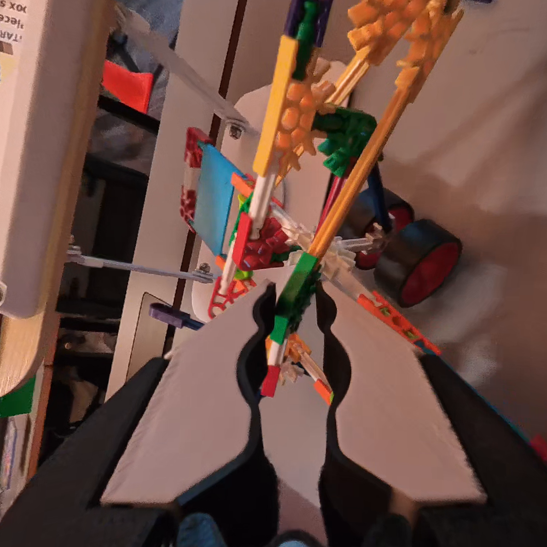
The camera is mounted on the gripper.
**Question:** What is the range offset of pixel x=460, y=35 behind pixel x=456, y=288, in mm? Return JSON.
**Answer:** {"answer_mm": 32}

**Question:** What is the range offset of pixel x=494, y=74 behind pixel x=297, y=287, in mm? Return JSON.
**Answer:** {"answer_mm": 68}

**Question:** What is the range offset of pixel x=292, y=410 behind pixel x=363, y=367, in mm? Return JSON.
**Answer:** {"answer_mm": 178}

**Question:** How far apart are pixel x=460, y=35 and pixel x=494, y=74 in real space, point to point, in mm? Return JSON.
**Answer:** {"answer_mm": 38}

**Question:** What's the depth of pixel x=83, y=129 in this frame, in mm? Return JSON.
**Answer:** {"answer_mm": 223}

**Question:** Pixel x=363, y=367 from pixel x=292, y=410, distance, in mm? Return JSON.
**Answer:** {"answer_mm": 196}

